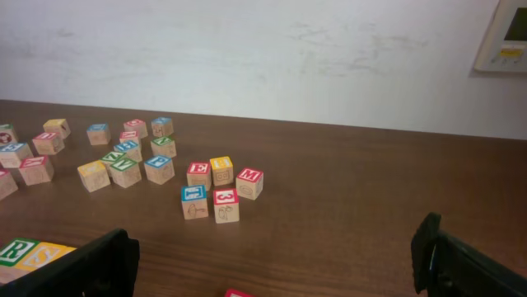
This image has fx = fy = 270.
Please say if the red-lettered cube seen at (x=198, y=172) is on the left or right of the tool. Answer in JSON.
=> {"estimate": "left"}
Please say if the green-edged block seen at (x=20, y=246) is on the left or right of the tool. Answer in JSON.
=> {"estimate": "left"}
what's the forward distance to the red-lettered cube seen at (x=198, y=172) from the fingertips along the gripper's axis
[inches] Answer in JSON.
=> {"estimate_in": 10.4}
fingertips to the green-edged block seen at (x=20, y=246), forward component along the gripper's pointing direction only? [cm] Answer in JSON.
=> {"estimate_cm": 12.6}
